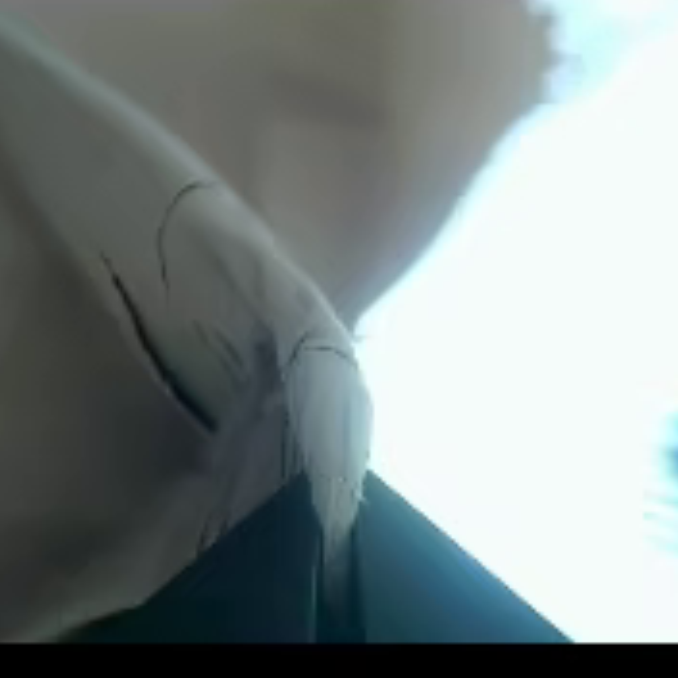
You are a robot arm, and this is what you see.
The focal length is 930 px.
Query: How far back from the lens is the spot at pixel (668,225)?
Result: about 38.5 centimetres
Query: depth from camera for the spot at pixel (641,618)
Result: about 37.9 centimetres
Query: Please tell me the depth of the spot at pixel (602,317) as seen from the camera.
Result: about 37.6 centimetres
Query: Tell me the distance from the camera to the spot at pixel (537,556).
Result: about 36.7 centimetres
